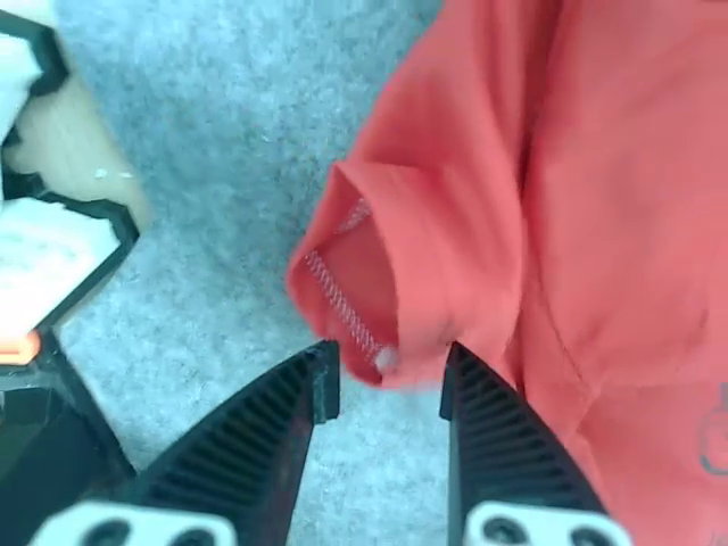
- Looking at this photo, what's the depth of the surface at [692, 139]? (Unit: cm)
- 14 cm or so.
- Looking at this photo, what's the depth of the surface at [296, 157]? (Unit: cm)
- Looks like 16 cm.
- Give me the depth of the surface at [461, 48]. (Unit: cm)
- 13 cm or so.
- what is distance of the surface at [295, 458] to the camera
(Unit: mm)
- Looks like 105 mm.
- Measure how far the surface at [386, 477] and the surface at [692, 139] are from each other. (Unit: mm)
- Estimated: 181 mm.
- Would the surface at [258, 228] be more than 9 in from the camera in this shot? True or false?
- false
